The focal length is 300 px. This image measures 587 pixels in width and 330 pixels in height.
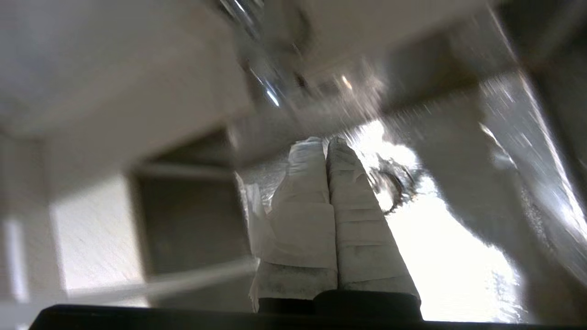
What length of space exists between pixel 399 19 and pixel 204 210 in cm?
36.4

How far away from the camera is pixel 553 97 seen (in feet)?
1.18

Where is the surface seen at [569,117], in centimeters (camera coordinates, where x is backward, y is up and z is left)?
(-34.9, 5.7, -33.0)

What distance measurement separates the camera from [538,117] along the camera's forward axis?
1.238ft

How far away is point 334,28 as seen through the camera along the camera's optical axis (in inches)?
10.52

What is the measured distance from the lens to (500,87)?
0.40 metres

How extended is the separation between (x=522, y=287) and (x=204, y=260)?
0.43m

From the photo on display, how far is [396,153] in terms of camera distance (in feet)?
1.47

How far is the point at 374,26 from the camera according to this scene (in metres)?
0.25

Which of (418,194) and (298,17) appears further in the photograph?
(418,194)

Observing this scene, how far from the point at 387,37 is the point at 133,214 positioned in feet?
1.14

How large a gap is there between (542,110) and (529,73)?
0.168ft

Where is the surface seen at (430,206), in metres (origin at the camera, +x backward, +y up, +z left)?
(-0.427, -0.060, -0.199)

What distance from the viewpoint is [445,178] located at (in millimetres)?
420

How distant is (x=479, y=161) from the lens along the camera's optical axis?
0.40m

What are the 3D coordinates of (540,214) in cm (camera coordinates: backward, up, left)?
(-37.4, -6.3, -31.7)

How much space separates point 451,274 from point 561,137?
225 mm

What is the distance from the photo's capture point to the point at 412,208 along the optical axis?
437mm

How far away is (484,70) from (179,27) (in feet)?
1.28

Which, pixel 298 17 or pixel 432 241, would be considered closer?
pixel 298 17
